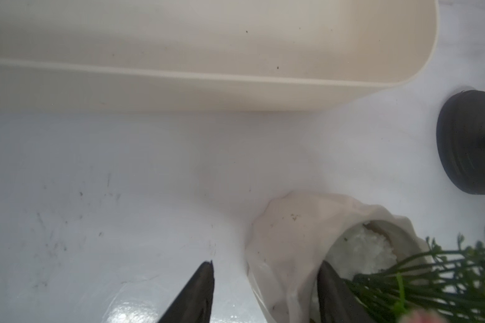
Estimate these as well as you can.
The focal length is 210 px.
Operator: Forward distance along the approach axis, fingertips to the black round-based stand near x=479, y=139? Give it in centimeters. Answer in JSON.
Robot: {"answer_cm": 14.6}
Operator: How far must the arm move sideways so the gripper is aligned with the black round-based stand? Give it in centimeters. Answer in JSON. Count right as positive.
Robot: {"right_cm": 23.0}
